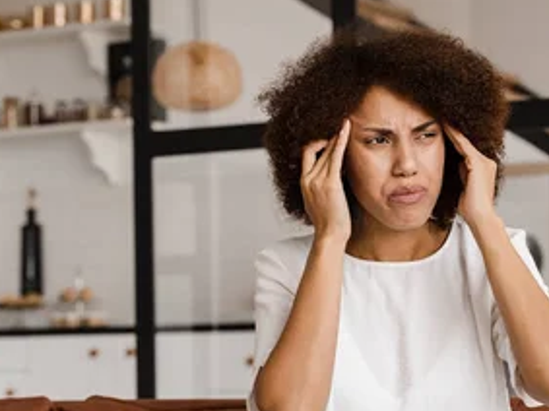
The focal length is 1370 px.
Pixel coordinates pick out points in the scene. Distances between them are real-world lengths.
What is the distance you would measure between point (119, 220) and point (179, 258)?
3204 millimetres

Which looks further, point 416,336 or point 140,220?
point 140,220

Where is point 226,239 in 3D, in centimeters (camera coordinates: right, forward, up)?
(-12, 345, -9)

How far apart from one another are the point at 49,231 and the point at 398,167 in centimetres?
516

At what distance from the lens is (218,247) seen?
345cm

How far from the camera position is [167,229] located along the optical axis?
3.44 m

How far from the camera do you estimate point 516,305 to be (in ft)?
5.65

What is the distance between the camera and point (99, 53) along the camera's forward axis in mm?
6473

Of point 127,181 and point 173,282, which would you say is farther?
point 127,181

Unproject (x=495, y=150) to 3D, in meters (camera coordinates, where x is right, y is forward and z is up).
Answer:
(0.31, 1.91, 0.08)

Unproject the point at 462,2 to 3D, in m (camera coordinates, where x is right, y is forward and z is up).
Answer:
(0.53, 3.78, 0.57)

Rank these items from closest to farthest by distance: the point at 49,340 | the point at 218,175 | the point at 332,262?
1. the point at 332,262
2. the point at 218,175
3. the point at 49,340

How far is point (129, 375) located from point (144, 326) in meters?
2.36

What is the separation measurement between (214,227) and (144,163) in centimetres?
24

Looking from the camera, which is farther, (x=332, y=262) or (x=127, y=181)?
(x=127, y=181)

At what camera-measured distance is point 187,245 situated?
344cm

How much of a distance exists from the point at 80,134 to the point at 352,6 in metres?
3.51

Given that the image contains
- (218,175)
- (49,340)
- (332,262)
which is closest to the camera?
(332,262)

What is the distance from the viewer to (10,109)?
6691 millimetres

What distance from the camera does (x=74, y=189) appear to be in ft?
22.0

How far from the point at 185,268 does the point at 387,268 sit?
64.0 inches

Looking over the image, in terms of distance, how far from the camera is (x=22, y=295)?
670cm

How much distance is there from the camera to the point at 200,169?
3.39m
